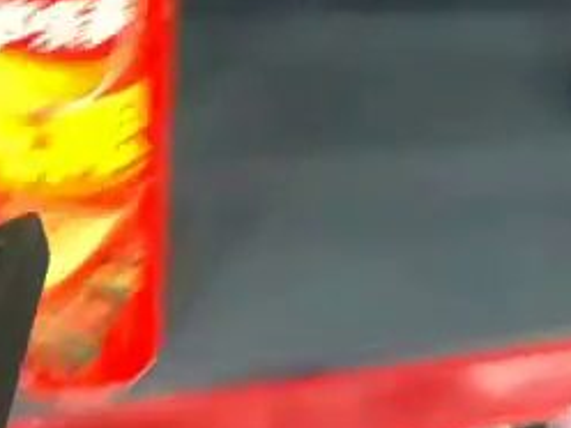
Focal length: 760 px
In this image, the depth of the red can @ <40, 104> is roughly 18.7 cm.
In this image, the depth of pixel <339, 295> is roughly 33.7 cm.
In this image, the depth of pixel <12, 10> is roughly 16.8 cm.
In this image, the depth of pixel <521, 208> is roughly 40.3 cm.
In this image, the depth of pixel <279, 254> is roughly 35.3 cm.
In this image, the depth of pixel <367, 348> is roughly 31.5 cm.
